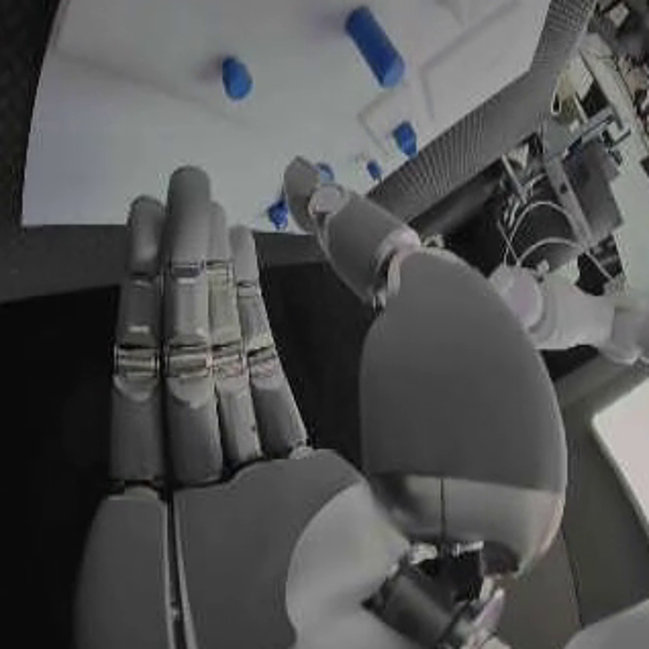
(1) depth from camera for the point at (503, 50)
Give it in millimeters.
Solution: 186
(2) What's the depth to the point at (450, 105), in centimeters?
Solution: 25
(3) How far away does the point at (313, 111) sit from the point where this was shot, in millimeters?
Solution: 181
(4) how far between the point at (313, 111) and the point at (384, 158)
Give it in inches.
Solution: 6
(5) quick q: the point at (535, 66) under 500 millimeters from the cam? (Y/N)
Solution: Y
